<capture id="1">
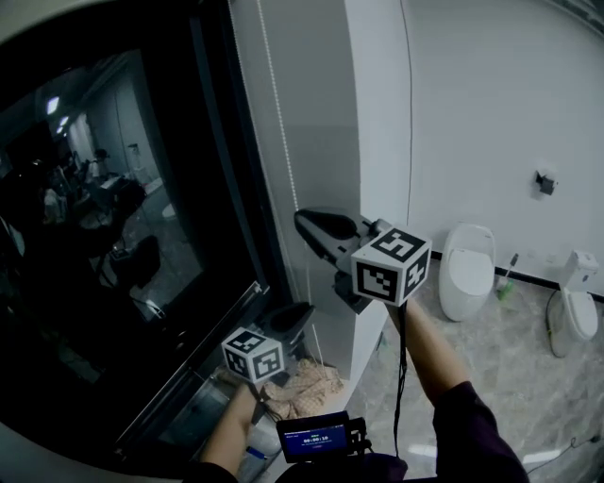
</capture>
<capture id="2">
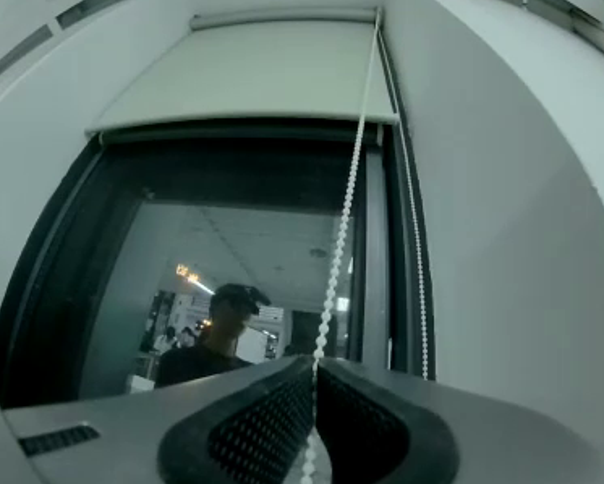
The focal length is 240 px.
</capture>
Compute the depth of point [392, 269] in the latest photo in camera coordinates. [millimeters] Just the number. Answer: 359
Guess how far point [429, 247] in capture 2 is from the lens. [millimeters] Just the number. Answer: 335
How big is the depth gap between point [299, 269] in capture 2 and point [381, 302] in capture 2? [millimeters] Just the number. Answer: 61
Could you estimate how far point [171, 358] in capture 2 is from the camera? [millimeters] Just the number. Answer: 341
